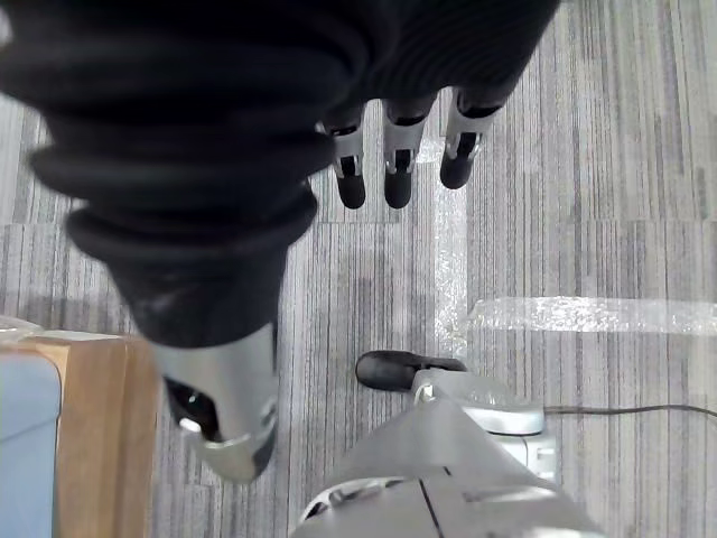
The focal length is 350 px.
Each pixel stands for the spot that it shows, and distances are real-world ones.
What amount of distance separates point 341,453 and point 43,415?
1.395 ft

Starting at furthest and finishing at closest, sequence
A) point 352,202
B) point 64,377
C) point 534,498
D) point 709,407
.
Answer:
point 709,407 > point 64,377 > point 352,202 > point 534,498

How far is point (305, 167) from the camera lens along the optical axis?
0.201 feet

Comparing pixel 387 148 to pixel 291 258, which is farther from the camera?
pixel 291 258

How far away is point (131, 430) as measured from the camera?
2.020 ft

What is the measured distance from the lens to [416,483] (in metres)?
0.16

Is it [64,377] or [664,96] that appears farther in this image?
[664,96]

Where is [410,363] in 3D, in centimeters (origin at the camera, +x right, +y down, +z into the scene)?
(11.4, 12.2, 57.2)

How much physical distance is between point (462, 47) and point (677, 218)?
2.451 ft

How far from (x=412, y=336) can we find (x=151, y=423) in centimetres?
48.0

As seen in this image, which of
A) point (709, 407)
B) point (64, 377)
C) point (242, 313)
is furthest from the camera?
point (709, 407)

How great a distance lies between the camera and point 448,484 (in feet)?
0.52

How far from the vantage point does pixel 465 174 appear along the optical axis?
17.2cm

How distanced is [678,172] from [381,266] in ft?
1.72

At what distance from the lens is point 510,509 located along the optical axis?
134mm

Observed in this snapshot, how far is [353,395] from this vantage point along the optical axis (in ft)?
2.00

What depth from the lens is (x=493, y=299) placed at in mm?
599

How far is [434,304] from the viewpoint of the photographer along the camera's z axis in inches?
23.90

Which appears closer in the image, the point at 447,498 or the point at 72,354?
the point at 447,498

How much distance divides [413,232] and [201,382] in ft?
1.93

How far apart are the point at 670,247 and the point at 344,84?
756mm

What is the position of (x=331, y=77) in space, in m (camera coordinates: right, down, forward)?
(-0.002, -0.035, 0.058)

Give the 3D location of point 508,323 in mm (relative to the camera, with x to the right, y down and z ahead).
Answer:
(283, 59, 595)
